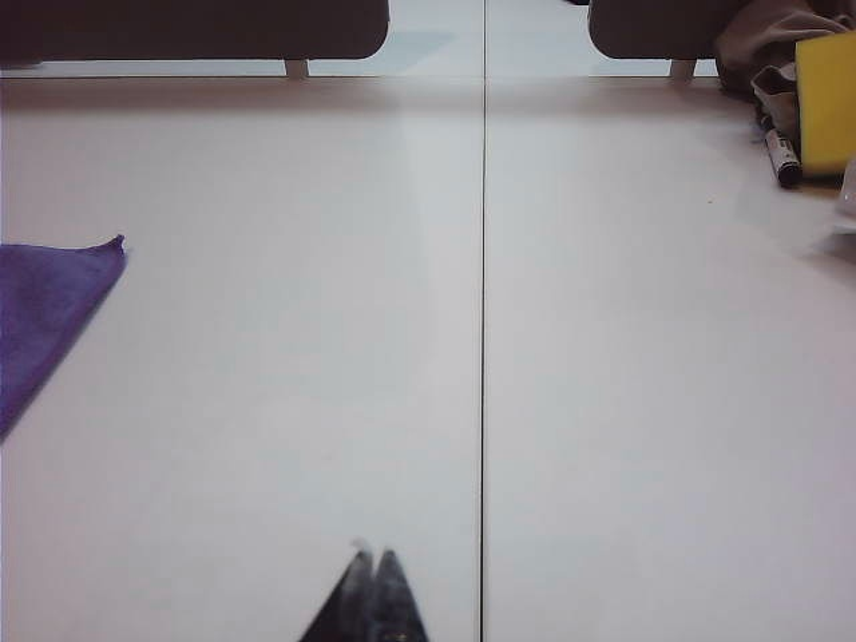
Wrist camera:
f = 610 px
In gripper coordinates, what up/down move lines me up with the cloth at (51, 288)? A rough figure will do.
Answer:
Down 8 cm
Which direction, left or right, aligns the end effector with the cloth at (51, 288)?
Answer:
Left
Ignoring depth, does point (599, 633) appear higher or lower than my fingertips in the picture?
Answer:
Lower
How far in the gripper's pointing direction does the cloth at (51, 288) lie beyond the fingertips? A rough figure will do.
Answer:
24 cm
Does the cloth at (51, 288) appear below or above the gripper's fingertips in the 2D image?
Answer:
Above
